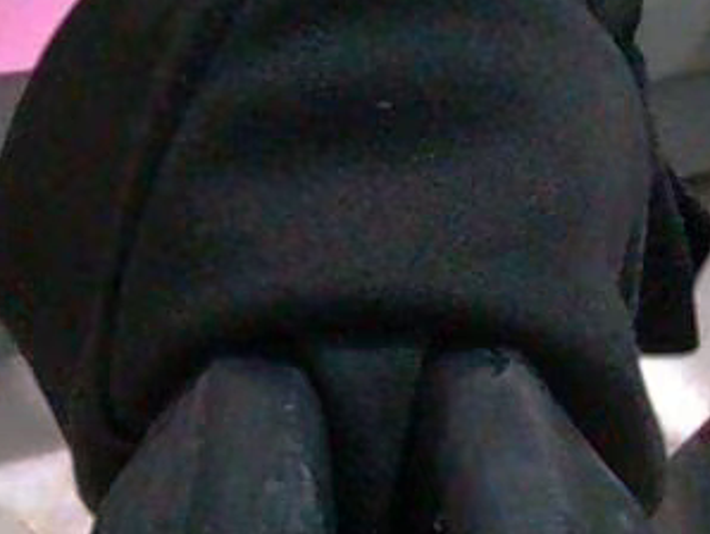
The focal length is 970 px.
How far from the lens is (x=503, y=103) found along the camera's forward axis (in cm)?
9.3

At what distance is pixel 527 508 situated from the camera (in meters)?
0.063

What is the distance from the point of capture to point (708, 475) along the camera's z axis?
35.4cm

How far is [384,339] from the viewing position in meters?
0.078

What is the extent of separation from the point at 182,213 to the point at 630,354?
0.138 ft

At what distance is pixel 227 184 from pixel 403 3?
26mm

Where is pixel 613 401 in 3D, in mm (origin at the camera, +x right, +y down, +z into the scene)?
(22, 12, 86)

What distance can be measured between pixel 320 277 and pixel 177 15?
0.115ft

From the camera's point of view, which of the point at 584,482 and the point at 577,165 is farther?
the point at 577,165

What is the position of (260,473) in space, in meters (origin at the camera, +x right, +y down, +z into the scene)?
(-0.006, 0.014, 0.064)

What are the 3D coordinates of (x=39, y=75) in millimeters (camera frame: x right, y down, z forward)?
(-40, -24, 118)

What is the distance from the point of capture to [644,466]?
0.091 meters

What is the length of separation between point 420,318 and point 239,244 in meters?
0.017

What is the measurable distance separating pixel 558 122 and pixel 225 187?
0.034 metres

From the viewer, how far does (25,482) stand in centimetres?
93.3

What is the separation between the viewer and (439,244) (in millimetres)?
82

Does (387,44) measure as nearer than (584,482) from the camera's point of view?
No

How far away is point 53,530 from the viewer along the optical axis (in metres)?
0.897

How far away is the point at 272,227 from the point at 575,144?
3.3 centimetres

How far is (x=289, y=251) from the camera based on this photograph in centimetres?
8.0
